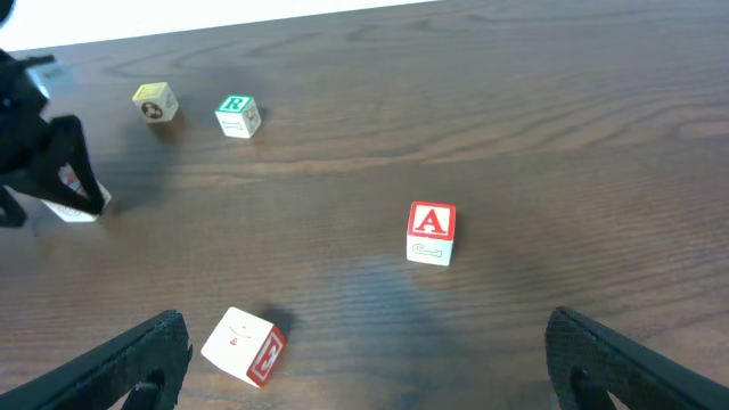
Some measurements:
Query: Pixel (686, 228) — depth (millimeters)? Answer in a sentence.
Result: The depth of pixel (686, 228) is 255 mm.
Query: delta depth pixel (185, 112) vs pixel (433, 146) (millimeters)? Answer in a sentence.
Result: Along the optical axis, pixel (185, 112) is offset behind pixel (433, 146) by 77 mm.
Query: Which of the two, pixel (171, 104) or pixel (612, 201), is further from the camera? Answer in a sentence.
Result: Measured from the camera, the farther of pixel (171, 104) and pixel (612, 201) is pixel (171, 104).
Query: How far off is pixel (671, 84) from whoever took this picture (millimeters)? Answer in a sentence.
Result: From the viewpoint of this photo, pixel (671, 84) is 362 mm away.
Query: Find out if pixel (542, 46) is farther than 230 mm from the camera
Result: yes
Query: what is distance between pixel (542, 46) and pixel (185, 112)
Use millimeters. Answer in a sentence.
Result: Measured point to point, pixel (542, 46) and pixel (185, 112) are 419 mm apart.
